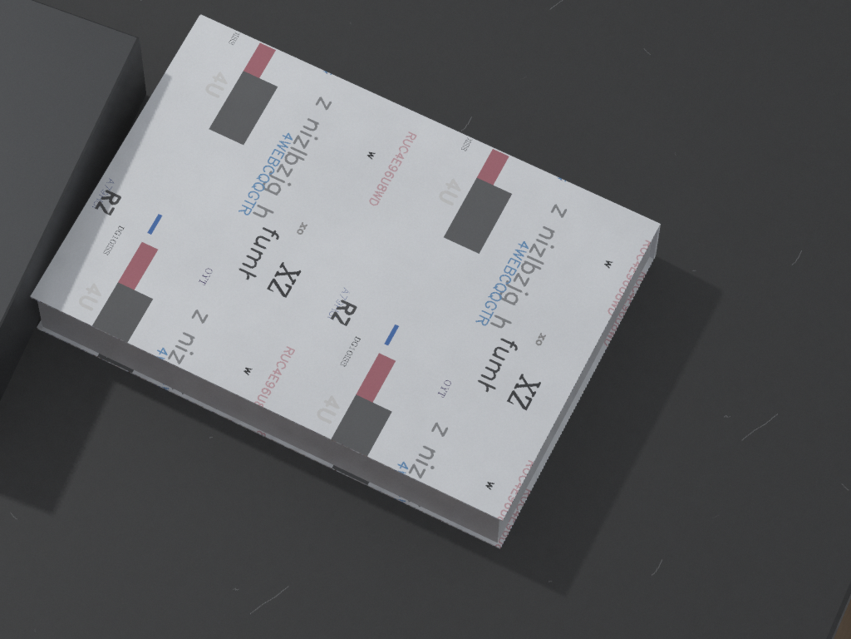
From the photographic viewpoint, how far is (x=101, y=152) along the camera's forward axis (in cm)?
158.5

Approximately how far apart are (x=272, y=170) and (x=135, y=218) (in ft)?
0.199

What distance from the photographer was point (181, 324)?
1.547 metres

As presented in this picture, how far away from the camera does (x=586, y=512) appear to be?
1549 mm

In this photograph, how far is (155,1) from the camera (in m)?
1.644

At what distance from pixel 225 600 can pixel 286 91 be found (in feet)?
0.717

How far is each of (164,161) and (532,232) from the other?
6.14 inches

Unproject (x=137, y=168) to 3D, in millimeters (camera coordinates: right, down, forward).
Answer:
(-120, -63, 1575)

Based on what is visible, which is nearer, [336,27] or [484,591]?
[484,591]

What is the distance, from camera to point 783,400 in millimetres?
1571

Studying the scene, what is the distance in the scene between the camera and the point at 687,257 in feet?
5.239

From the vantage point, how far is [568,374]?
1539 mm

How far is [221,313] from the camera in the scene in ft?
5.081

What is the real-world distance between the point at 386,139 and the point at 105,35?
12.5cm

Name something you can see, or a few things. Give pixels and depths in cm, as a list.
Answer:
- book [347,279]: 155.6 cm

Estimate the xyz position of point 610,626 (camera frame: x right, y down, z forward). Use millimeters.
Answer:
(75, 124, 1530)
